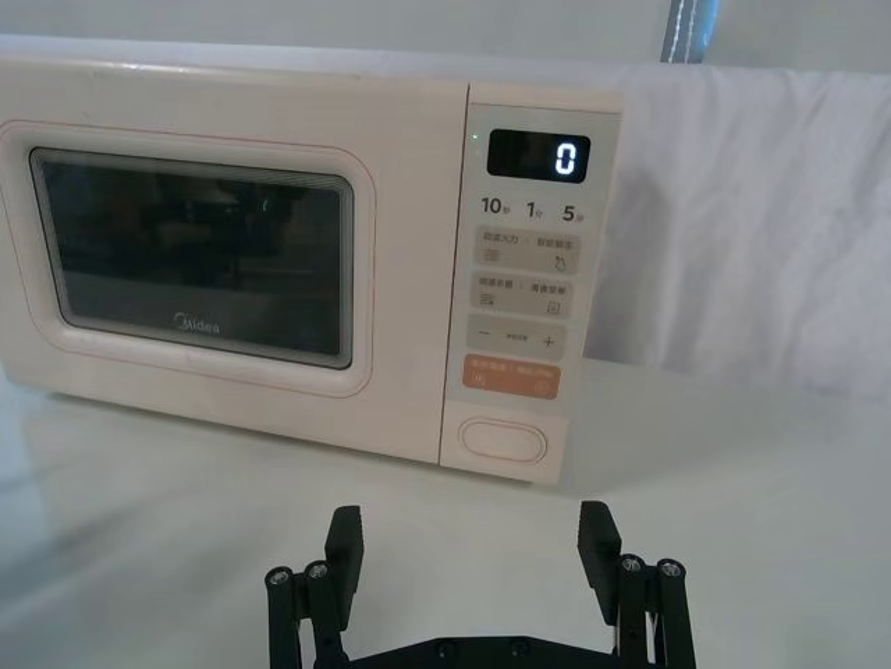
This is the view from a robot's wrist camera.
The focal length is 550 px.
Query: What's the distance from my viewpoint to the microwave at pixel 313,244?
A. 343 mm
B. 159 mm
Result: A.
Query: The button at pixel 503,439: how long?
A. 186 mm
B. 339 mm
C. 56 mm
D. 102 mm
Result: C.
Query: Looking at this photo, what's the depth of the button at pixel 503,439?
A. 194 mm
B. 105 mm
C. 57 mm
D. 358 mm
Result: D.
